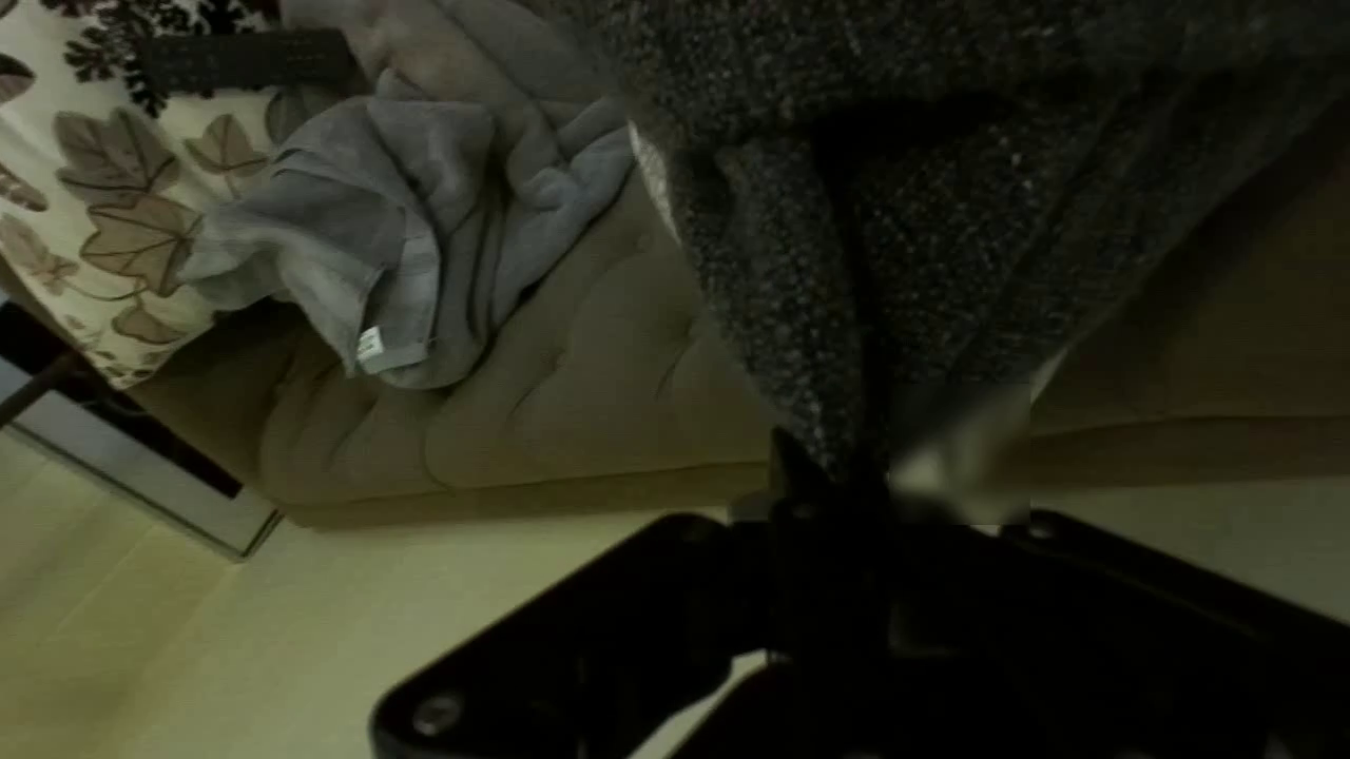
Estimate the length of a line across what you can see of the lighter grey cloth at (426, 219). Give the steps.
Real span ≈ 24.2 cm
Endpoints: (324, 111), (512, 310)
Apparent span = sqrt((512 - 324)^2 + (310 - 111)^2) = 274 px
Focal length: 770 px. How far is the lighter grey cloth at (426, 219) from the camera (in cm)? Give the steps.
Depth = focal length * real span / apparent span = 770 * 24.2 / 274 = 68.0 cm
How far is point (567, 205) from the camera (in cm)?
73.1
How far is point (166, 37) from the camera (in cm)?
67.6
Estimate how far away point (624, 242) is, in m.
0.708
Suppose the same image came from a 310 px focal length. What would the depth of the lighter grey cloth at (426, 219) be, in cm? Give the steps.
Depth = focal length * real span / apparent span = 310 * 24.2 / 274 = 27.4 cm
